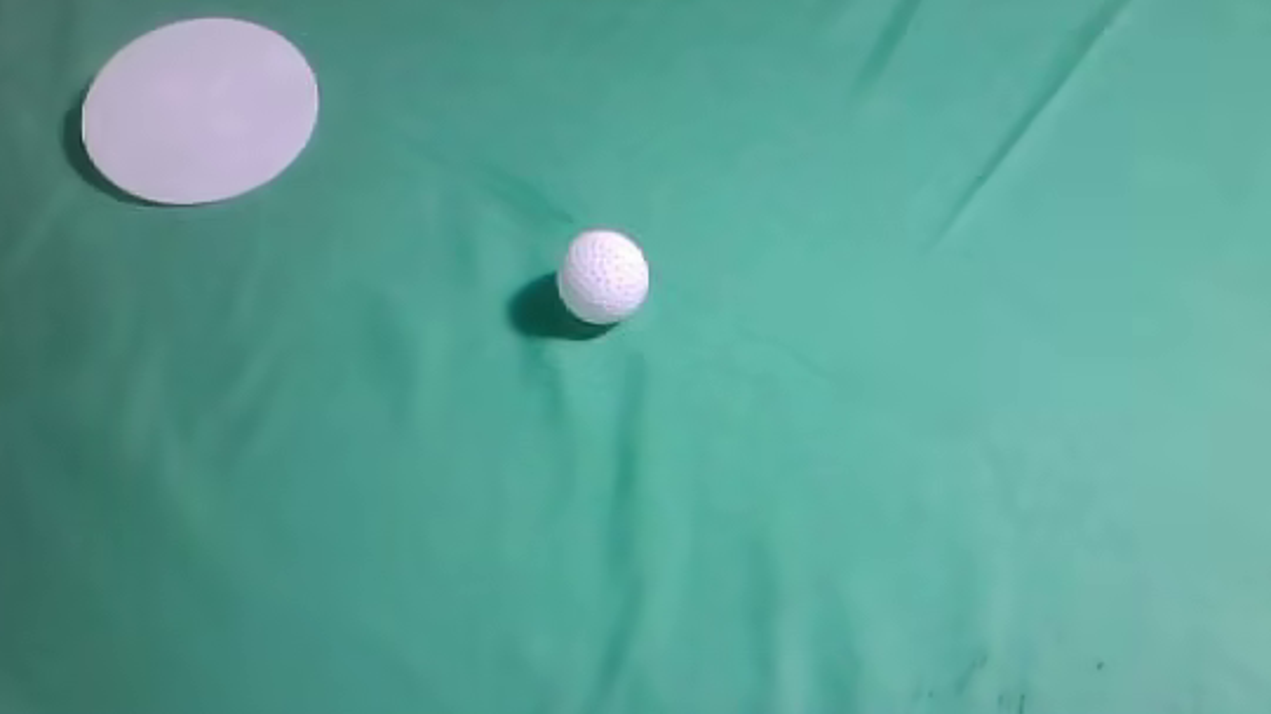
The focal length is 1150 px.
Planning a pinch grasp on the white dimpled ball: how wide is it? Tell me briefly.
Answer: About 3.8 cm, judging by the image.
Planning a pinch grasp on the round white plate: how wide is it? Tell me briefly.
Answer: About 12.4 cm, judging by the image.
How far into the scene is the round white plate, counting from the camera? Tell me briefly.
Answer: Depth: 60.8 cm.
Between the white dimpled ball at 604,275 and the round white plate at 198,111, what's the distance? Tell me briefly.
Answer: Around 27.0 cm, point to point.
